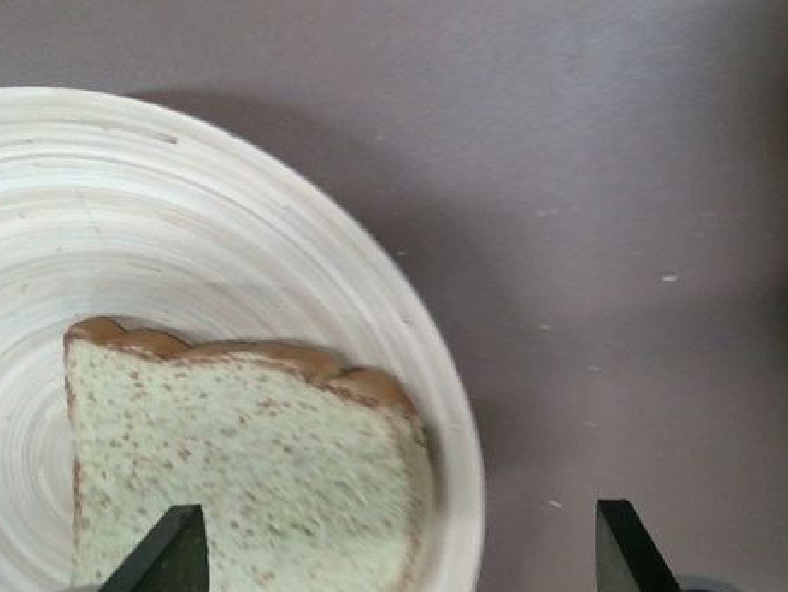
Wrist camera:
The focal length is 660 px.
sideways move to the plate at (x=55, y=206):
Left: 131 millimetres
the bread at (x=301, y=457) offset left or right of the fingertips:
Left: 40 millimetres
forward reach from the gripper tips to the bread at (x=301, y=457):
75 millimetres
forward reach from the gripper tips to the plate at (x=55, y=206):
88 millimetres
